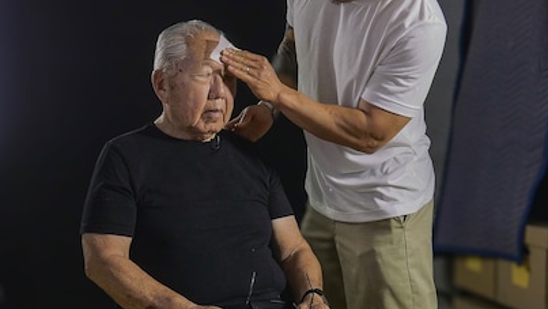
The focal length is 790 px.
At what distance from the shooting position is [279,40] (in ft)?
6.59

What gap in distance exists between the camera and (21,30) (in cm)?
220

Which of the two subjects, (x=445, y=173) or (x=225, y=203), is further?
(x=445, y=173)

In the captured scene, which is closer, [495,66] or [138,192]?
[138,192]

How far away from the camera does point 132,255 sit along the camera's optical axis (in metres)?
1.84

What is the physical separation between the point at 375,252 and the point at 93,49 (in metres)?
0.94

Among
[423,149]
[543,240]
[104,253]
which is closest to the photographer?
[104,253]

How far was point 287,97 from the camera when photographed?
1867 millimetres

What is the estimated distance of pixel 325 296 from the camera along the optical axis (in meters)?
2.12

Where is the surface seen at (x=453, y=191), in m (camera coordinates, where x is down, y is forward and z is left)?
(0.13, 2.77, -0.63)

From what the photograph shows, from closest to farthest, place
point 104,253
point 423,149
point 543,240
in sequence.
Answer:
1. point 104,253
2. point 423,149
3. point 543,240

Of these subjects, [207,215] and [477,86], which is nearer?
[207,215]

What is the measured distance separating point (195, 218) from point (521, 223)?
123 centimetres

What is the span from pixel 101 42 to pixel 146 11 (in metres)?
0.17

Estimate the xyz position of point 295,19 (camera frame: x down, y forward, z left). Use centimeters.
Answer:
(-34, 201, -5)

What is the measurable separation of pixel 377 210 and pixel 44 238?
914 millimetres

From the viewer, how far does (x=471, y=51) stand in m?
2.72

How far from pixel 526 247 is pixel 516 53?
631mm

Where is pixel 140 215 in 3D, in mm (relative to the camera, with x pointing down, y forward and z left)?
(144, 1842, 314)

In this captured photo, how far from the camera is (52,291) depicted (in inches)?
84.3

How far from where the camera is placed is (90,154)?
6.71 ft

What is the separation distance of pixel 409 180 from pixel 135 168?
72 cm

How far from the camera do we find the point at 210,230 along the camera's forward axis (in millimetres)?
1874
